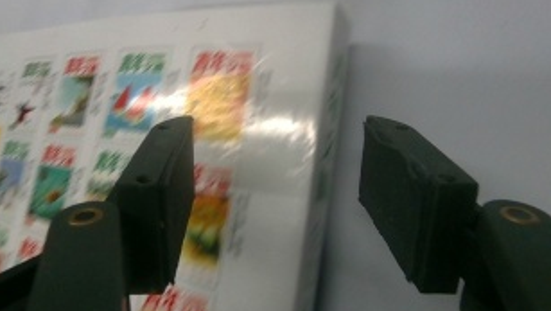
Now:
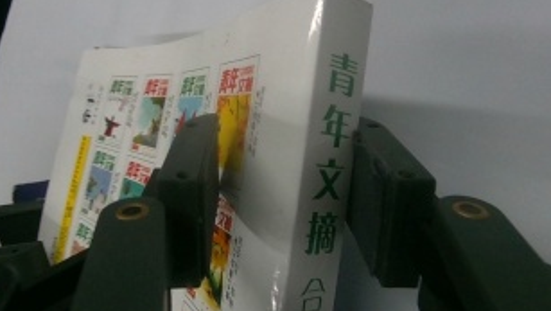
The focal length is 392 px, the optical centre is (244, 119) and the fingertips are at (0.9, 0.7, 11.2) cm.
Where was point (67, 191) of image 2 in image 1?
out of view
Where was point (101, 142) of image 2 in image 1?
[12, 131]
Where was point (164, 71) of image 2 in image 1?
[92, 47]
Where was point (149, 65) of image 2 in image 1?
[72, 43]
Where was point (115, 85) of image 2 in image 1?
[29, 68]
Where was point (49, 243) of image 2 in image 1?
out of view
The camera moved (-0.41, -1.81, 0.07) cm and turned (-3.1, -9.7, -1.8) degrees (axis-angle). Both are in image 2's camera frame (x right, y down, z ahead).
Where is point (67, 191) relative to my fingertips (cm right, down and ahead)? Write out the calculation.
Match in image 1: out of view, so can't triangulate
Depth by eye ≈ 20.3 cm
Right of the camera = (x - centre x) * depth / focal length = (67 - 244) * 20.3 / 392 = -9.2 cm
Down from the camera = (y - centre y) * depth / focal length = (191 - 119) * 20.3 / 392 = 3.7 cm
From the fingertips = (right, down, depth) - fingertips = (-9.2, 3.7, 20.3) - (0.9, 0.7, 11.2) = (-10.1, 3.0, 9.1) cm
Is that point where the fingertips would close? no
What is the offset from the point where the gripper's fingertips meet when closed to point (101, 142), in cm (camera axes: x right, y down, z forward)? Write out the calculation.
Match in image 1: (12, 131)
Lens distortion: small
Without the rotation = (12, 131) rotated by (3.1, 9.7, 1.8) degrees = (94, 104)
Disparity in y = 104 - 142 = -38 px
Pixels from centre = 104 - 119 = -15 px
Depth = (focal length * move down - pixels from centre * move ahead) / disparity = (392 * (-1.81) - (-15) * 0.07) / (-38) = (-709.52 - (-1.05)) / (-38) = -708.47 / (-38) = 18.6 cm
Right of the camera = (x - centre x) * depth / focal length = (101 - 244) * 18.6 / 392 = -6.8 cm
Down from the camera = (y - centre y) * depth / focal length = (142 - 119) * 18.6 / 392 = 1.1 cm
From the fingertips = (right, down, depth) - fingertips = (-6.8, 1.1, 18.6) - (0.9, 0.7, 11.2) = (-7.7, 0.4, 7.4) cm
Is that point where the fingertips would close? no
